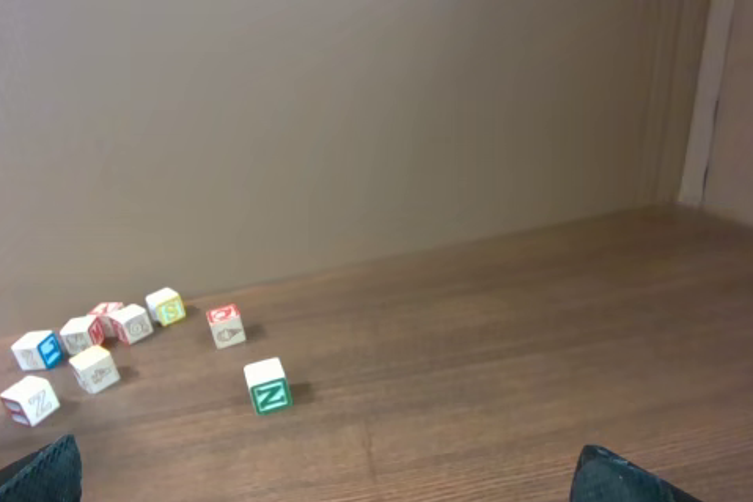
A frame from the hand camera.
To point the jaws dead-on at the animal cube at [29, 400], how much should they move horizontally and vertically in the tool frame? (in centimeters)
26 cm left, 20 cm down
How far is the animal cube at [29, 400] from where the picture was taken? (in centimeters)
approx. 43 cm
